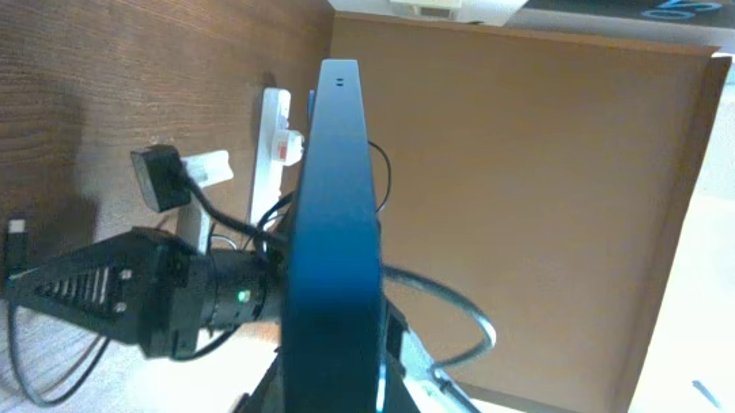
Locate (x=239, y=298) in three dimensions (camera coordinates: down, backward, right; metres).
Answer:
(0.064, -0.303, -0.089)

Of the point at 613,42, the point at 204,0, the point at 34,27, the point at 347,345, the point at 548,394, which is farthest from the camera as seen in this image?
the point at 548,394

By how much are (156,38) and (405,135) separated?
684mm

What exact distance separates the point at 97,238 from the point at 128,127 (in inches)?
3.53

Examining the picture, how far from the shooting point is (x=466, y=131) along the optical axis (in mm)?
969

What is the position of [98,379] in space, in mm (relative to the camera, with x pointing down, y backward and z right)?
(144, -354, -223)

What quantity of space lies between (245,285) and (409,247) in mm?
740

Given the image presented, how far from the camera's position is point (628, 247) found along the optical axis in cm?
97.2

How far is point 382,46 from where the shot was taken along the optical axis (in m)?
0.972

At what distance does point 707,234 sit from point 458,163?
670 mm

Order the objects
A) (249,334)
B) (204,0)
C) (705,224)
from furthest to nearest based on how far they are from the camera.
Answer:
(705,224) > (249,334) > (204,0)

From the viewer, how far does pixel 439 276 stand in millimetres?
1026

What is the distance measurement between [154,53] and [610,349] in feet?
3.523

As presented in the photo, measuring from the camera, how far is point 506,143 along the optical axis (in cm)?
96.4

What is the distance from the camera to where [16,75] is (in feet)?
0.768

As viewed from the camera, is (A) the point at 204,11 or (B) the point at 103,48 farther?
(A) the point at 204,11

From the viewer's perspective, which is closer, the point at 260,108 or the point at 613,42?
the point at 260,108

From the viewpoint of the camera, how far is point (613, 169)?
0.950 meters

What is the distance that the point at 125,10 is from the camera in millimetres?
310

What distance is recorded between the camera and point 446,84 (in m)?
0.963

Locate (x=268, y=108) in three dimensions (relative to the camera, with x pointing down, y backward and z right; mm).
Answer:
(-142, -624, -143)

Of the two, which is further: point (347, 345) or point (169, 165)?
point (169, 165)

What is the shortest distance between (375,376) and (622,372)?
1.167 m
